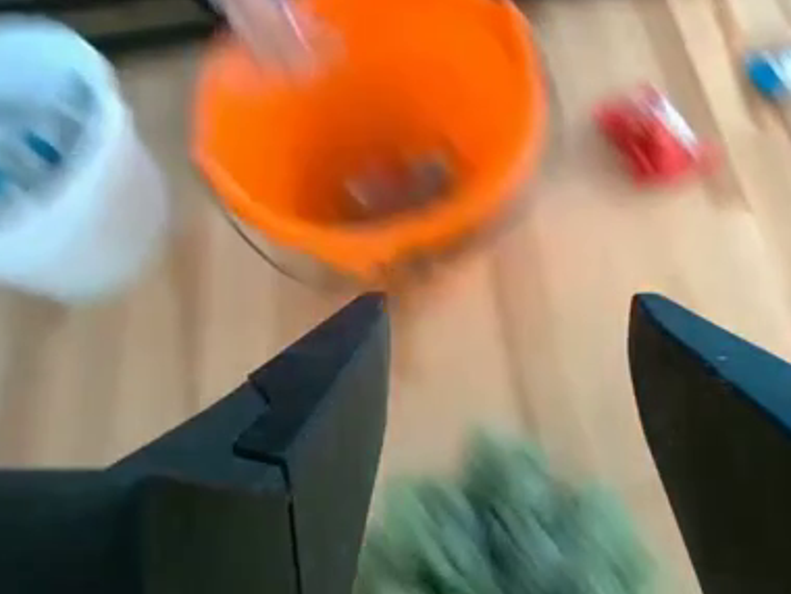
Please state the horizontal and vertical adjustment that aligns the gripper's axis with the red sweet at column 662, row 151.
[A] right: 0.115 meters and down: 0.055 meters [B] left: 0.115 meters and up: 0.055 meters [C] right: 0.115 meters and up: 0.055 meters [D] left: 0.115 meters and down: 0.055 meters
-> A
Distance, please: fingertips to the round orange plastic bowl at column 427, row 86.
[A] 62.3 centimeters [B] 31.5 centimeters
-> B
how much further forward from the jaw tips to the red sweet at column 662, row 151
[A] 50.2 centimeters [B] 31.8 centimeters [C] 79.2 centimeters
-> B
